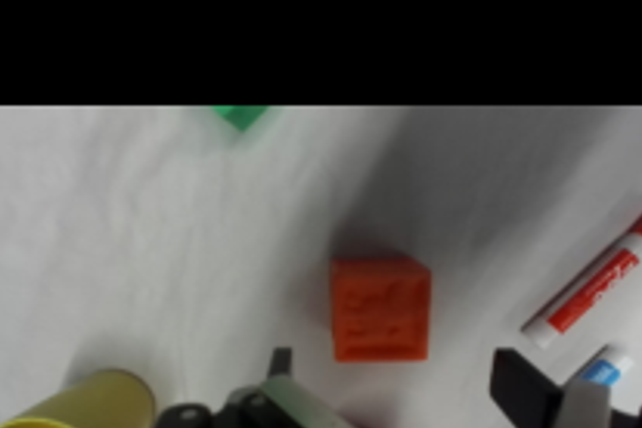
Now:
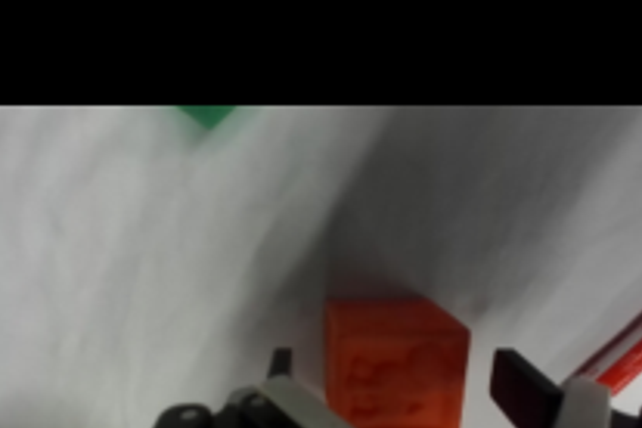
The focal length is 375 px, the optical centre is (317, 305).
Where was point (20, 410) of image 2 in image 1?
[105, 345]
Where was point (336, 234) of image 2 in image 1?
[337, 207]
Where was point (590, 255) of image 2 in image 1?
[539, 221]
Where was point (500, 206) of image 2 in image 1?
[464, 183]
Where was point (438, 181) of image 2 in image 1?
[415, 165]
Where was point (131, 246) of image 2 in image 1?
[187, 219]
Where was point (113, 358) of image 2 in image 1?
[172, 304]
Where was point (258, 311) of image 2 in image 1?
[280, 268]
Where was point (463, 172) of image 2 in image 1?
[434, 157]
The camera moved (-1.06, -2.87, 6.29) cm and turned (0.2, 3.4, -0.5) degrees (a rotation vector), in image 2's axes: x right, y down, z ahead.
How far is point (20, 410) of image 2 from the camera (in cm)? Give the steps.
In image 1: (105, 345)
Lens distortion: small
Corrected for the turn = (105, 345) rotated by (-0.2, -3.4, 0.5) degrees = (74, 346)
Parallax in y = 346 - 410 = -64 px
Pixels from centre = 346 - 305 = 41 px
Depth = (focal length * move down - pixels from centre * move ahead) / parallax = (375 * (-2.87) - 41 * 6.29) / (-64) = (-1076.25 - 257.89) / (-64) = -1334.14 / (-64) = 20.8 cm
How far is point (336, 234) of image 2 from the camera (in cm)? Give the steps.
In image 1: (337, 207)
Lens distortion: small
Corrected for the turn = (337, 207) rotated by (-0.2, -3.4, 0.5) degrees = (316, 209)
Parallax in y = 209 - 234 = -25 px
Pixels from centre = 209 - 305 = -96 px
Depth = (focal length * move down - pixels from centre * move ahead) / parallax = (375 * (-2.87) - (-96) * 6.29) / (-25) = (-1076.25 - (-603.84)) / (-25) = -472.41 / (-25) = 18.9 cm
